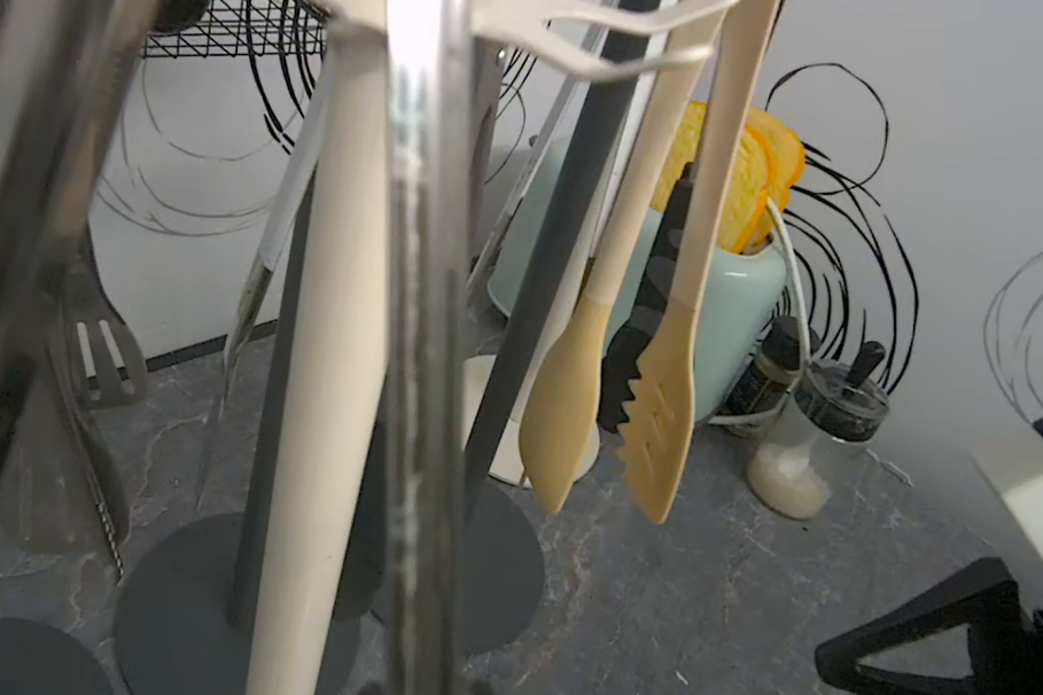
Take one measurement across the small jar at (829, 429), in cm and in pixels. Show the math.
Real size ~ 13.2 cm
Endpoints: (780, 512), (868, 367)
Size in pixels = sqrt((868 - 780)**2 + (512 - 367)**2) = 170 px
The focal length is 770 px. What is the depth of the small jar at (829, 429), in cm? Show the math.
Depth = focal length * real size / size in pixels = 770 * 13.2 / 170 = 59.8 cm
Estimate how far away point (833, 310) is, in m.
0.77
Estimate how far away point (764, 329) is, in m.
0.65
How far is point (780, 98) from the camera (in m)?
0.77
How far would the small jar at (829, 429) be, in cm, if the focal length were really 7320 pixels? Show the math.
Depth = focal length * real size / size in pixels = 7320 * 13.2 / 170 = 568.4 cm
